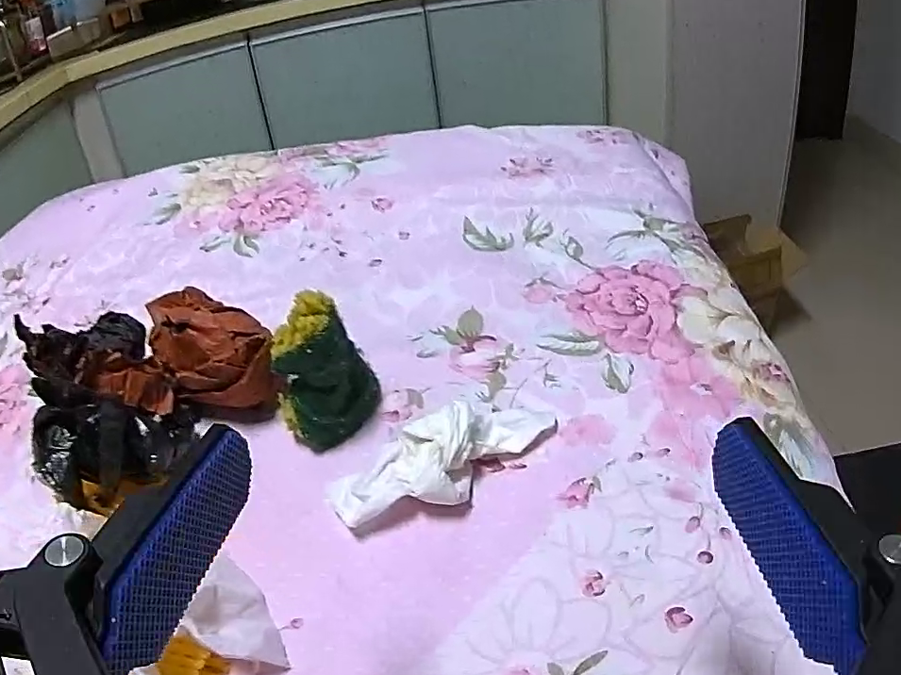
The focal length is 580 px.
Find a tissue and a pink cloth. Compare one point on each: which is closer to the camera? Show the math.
Tissue: at (431, 456), depth ≈ 21.7 cm
Pink cloth: at (568, 673), depth ≈ 15.4 cm
Compare the depths: 15.4 < 21.7
Closer: pink cloth
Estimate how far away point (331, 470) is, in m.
0.24
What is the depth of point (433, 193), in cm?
43.0
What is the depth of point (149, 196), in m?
0.48
